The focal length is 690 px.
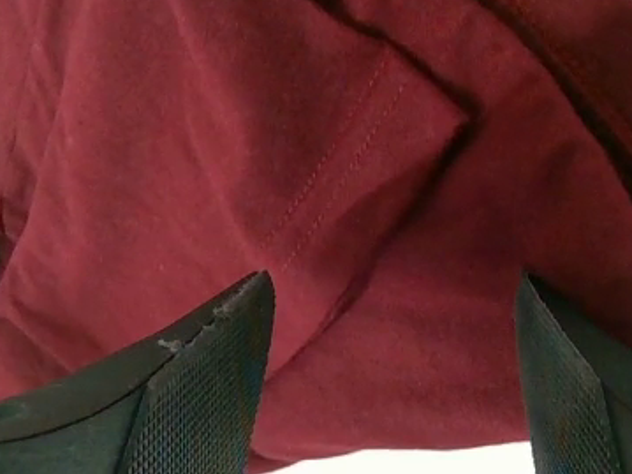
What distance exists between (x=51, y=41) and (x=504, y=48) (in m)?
0.156

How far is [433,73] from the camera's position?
13.4 centimetres

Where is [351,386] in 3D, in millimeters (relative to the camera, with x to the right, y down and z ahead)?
(10, 39, 185)

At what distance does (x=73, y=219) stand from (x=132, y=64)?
0.069 meters

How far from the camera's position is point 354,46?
138 millimetres

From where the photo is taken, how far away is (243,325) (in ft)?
0.425

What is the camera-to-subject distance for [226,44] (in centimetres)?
14.5

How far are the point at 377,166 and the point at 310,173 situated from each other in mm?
16

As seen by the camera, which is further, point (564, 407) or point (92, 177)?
point (92, 177)

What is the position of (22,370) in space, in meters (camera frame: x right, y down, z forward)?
(-0.134, 0.061, 0.345)

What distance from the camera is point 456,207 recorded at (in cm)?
14.4

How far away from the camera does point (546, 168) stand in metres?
0.128

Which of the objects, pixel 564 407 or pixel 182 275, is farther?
pixel 182 275

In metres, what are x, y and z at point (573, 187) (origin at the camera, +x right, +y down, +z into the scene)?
(0.049, -0.009, 0.126)

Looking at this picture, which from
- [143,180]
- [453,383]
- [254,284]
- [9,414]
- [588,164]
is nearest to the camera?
[9,414]

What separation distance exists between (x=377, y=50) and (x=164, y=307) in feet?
0.438

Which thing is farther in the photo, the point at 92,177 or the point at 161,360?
the point at 92,177

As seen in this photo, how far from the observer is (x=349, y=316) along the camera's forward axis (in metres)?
0.175

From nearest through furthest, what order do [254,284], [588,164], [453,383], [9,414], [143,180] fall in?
1. [9,414]
2. [588,164]
3. [254,284]
4. [453,383]
5. [143,180]

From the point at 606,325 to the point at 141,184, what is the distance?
0.141 m

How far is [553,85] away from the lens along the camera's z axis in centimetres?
12.2

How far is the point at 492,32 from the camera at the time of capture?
12.5 cm
